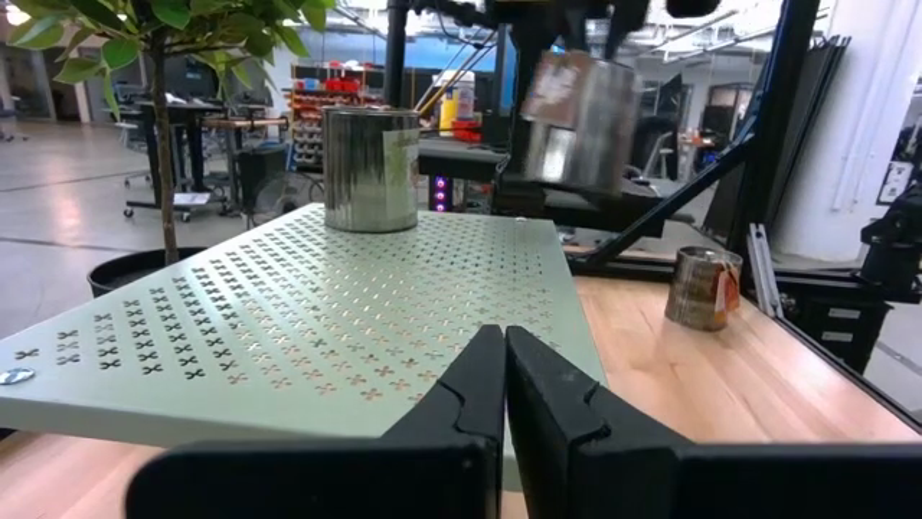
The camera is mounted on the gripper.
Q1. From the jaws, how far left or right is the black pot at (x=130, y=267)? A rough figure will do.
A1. 32 cm to the left.

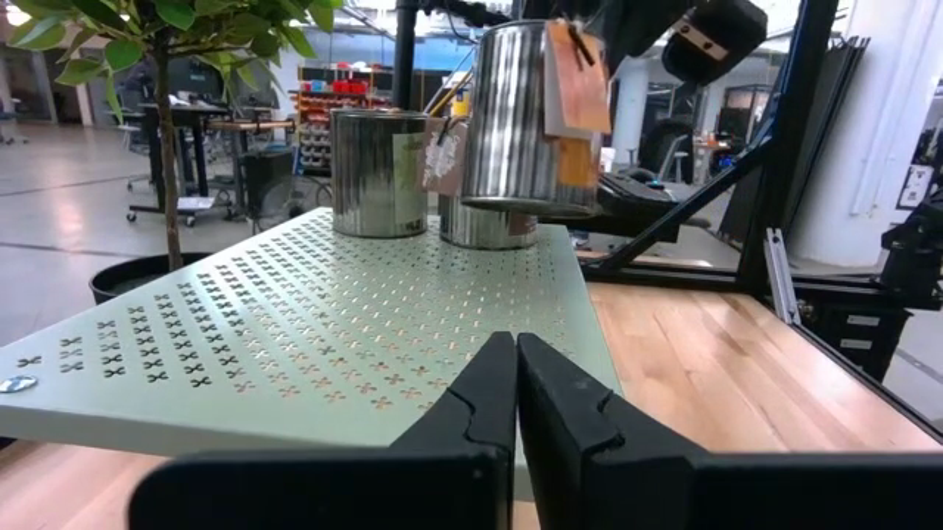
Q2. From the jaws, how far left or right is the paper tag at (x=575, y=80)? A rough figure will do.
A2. 4 cm to the right.

